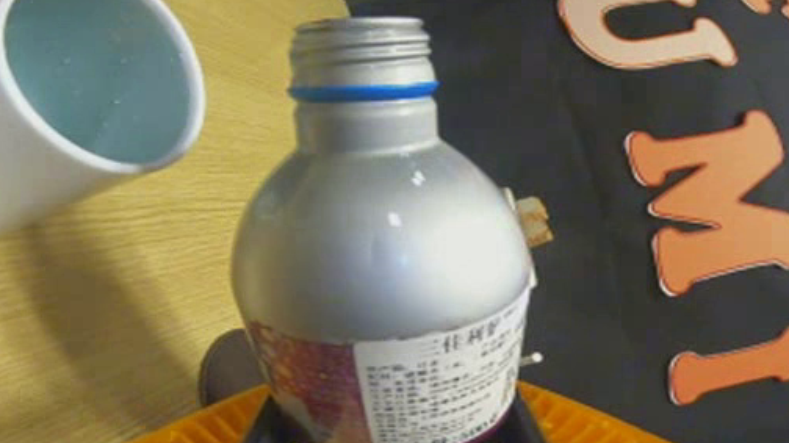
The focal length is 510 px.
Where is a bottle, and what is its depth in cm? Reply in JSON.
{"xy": [381, 255], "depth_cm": 9.1}
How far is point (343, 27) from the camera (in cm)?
9.1
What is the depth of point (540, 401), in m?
0.129
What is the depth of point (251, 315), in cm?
10.4
